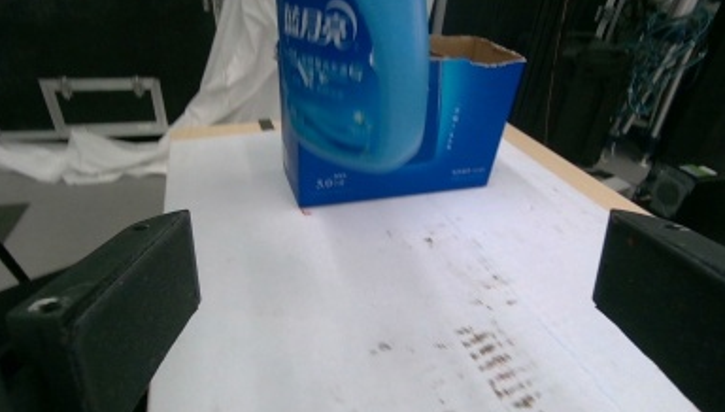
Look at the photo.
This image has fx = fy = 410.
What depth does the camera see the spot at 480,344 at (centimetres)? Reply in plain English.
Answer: From the viewpoint of this photo, the spot at 480,344 is 32.2cm away.
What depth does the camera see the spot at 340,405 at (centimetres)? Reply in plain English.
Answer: From the viewpoint of this photo, the spot at 340,405 is 27.3cm away.
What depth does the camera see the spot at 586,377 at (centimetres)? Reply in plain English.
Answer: From the viewpoint of this photo, the spot at 586,377 is 30.4cm away.
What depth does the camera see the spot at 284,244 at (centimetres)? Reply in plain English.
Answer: From the viewpoint of this photo, the spot at 284,244 is 40.5cm away.
